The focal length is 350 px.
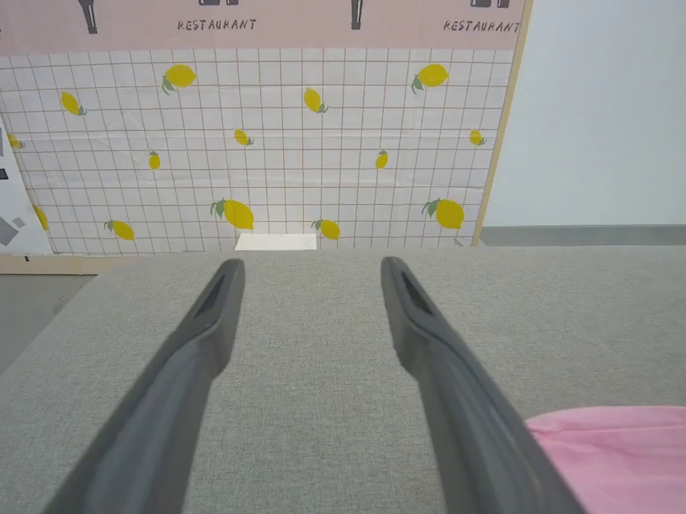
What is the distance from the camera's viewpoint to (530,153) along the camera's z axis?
1.077 metres

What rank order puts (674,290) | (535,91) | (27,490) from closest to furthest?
(27,490)
(674,290)
(535,91)

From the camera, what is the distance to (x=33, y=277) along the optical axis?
36.14 inches

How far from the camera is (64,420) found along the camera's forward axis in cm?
23.8

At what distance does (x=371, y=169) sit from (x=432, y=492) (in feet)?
2.421

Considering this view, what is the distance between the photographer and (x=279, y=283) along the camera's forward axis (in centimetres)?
39.0

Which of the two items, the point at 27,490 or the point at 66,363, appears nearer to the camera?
the point at 27,490

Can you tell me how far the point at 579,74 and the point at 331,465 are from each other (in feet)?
3.815

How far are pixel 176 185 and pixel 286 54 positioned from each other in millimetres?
401

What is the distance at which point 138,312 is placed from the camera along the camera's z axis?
0.344m

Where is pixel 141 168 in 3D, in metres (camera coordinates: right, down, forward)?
(-0.493, -0.216, 0.799)

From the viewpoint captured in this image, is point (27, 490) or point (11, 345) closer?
point (27, 490)

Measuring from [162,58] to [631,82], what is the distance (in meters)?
1.202

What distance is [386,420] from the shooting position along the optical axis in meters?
0.255

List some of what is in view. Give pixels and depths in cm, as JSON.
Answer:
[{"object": "garment", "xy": [649, 457], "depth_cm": 24.5}]

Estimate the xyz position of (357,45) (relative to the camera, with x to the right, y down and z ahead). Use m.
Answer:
(0.029, -0.443, 0.728)

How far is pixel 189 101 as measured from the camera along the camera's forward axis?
738 mm

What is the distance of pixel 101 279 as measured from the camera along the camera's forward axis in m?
0.412
